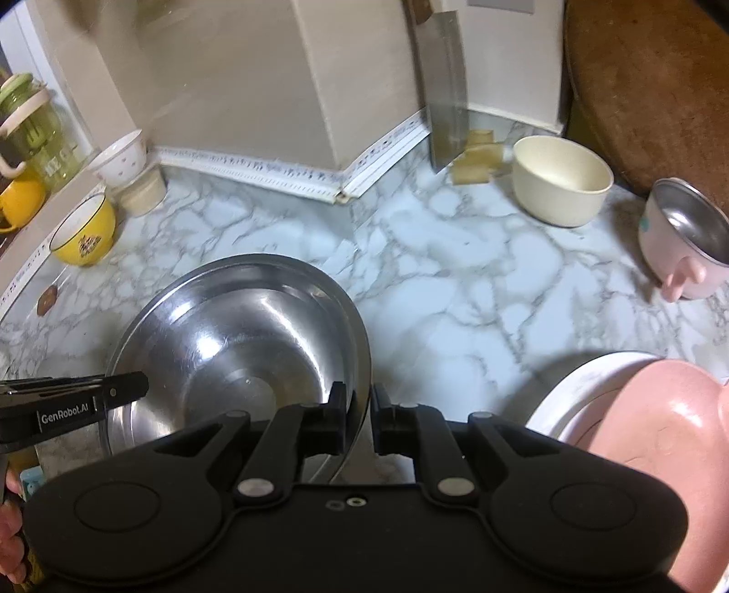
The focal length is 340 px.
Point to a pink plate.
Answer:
(661, 447)

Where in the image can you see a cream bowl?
(563, 180)

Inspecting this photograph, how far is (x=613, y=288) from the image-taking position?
0.818 feet

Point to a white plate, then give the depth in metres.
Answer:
(588,383), 0.183 metres

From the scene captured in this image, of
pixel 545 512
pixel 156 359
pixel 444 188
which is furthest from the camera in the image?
pixel 444 188

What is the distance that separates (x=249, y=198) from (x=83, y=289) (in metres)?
0.31

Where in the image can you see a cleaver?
(444, 105)

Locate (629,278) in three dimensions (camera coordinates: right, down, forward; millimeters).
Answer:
(265, -30, 251)

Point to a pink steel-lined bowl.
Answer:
(684, 242)

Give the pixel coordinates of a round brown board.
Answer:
(652, 87)

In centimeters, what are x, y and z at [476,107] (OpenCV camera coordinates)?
(15.6, -26.3, 36.7)

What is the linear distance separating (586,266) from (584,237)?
43 millimetres

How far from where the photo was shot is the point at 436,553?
0.04 meters

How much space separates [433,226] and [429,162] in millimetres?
109

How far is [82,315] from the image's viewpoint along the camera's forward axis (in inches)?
14.24

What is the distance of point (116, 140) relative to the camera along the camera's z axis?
1.451 feet

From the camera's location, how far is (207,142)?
366 mm

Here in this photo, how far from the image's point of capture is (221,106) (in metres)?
0.29

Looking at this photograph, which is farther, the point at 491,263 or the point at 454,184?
the point at 454,184

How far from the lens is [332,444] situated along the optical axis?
9.7 cm

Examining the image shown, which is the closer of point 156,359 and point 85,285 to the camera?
point 156,359

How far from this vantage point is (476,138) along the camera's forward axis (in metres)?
0.36

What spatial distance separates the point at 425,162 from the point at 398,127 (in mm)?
66
